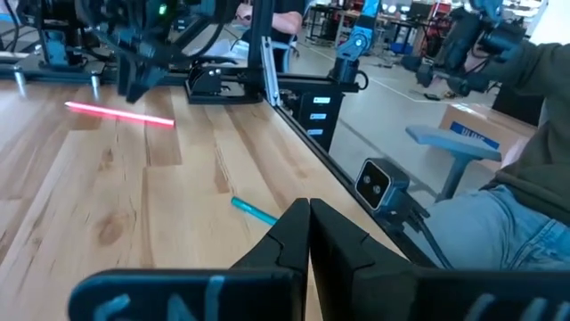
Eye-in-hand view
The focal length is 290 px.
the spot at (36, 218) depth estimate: 24 centimetres
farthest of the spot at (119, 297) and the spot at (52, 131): the spot at (52, 131)
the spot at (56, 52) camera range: 50 centimetres
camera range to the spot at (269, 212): 30 centimetres
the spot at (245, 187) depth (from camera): 33 centimetres
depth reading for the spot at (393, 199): 30 centimetres
